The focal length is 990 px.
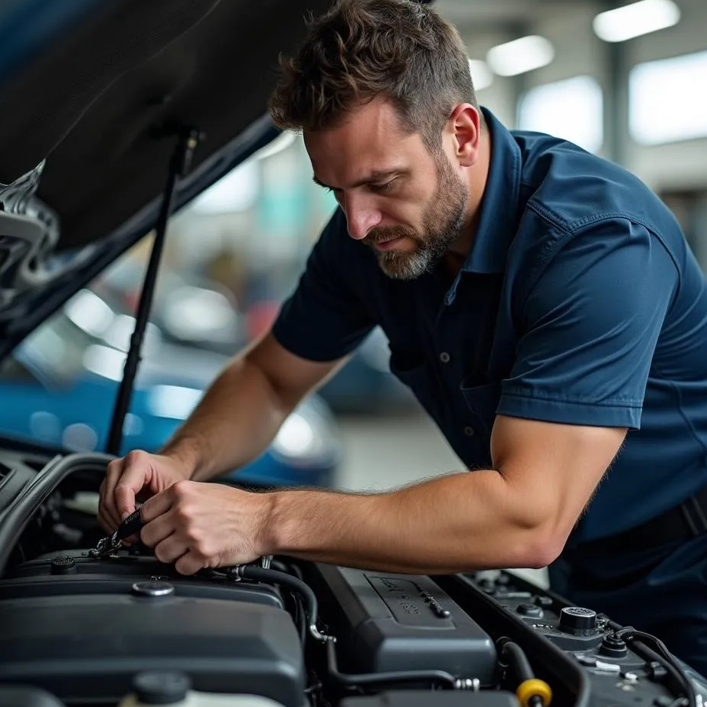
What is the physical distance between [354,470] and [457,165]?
4.65m

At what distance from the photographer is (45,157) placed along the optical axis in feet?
3.96

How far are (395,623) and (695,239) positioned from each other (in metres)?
6.97

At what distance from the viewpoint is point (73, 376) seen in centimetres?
378

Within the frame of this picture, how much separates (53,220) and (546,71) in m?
11.2

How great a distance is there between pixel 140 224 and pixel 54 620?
1046mm

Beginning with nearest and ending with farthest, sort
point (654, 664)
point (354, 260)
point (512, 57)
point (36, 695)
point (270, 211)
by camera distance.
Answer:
1. point (36, 695)
2. point (654, 664)
3. point (354, 260)
4. point (512, 57)
5. point (270, 211)

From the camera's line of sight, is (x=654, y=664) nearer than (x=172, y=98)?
Yes

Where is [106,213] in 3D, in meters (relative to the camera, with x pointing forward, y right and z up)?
(1.78, -0.44, 0.25)

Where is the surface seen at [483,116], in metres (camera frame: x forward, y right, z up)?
(1.51, 0.20, 0.36)

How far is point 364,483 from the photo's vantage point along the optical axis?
5.39m

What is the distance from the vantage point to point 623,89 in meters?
10.7

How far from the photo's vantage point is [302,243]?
14.8m

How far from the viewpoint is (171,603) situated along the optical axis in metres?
1.00

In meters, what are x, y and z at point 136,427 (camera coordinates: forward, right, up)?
(3.53, -0.77, -0.26)

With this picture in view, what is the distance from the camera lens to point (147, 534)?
1129 millimetres

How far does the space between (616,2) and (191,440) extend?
10.2 meters

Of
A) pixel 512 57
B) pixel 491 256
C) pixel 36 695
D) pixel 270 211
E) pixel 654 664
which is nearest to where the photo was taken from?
pixel 36 695

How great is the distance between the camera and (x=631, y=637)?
1.19 meters

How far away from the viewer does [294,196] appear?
15145 mm

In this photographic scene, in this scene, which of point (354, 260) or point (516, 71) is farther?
point (516, 71)

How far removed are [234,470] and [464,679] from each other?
0.80 metres

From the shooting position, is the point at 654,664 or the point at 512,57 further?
the point at 512,57
